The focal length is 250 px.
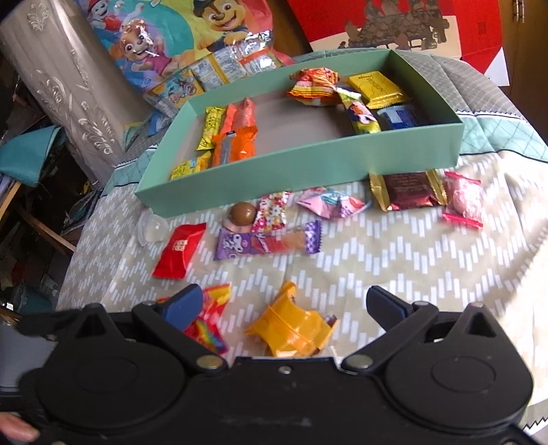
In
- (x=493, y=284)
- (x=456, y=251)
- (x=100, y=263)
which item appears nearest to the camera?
(x=493, y=284)

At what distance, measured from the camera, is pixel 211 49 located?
41.4 centimetres

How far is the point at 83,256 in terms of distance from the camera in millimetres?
358

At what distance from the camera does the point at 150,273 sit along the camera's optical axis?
0.278 metres

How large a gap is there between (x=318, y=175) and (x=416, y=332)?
0.210 meters

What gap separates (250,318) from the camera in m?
0.212

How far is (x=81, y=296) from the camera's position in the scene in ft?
0.982

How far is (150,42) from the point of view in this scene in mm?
381

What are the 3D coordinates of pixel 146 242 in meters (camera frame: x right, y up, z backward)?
(-0.184, -0.022, -0.307)

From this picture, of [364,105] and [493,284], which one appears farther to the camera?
[364,105]

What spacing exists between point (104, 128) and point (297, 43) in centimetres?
56.6

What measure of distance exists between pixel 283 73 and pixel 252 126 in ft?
0.422

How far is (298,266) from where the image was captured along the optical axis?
8.93 inches

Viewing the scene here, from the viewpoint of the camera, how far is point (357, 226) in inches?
9.21

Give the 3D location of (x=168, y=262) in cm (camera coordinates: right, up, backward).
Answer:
(-12.5, -3.9, -25.7)

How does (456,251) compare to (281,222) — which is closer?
(456,251)

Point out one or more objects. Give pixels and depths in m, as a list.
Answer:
- green box (308, 171): 0.252 m
- chevron cloth (394, 260): 0.202 m
- orange wrapper (291, 329): 0.169 m

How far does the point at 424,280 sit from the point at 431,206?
0.076 m
